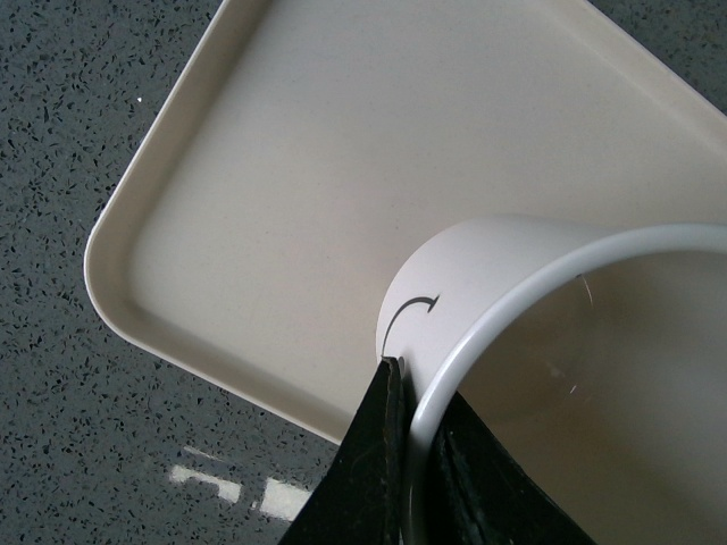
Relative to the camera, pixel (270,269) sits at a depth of 195 mm.
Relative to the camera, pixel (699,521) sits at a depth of 120 mm.
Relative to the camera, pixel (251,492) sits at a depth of 208 mm.
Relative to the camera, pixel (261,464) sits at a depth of 207 mm.
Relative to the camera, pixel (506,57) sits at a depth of 199 mm.
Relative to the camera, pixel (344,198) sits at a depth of 196 mm.
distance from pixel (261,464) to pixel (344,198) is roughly 127 mm
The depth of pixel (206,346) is 194 mm.
